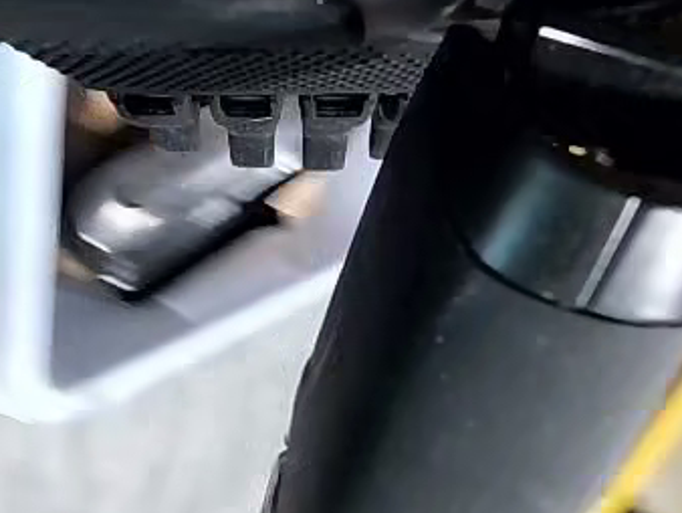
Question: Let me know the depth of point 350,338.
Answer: Point 350,338 sits about 7.1 centimeters away.

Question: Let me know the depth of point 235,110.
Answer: Point 235,110 sits about 13.4 centimeters away.

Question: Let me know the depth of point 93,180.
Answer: Point 93,180 sits about 36.8 centimeters away.

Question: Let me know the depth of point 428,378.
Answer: Point 428,378 sits about 6.4 centimeters away.

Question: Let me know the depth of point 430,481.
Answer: Point 430,481 sits about 7.0 centimeters away.

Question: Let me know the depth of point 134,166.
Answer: Point 134,166 sits about 37.2 centimeters away.

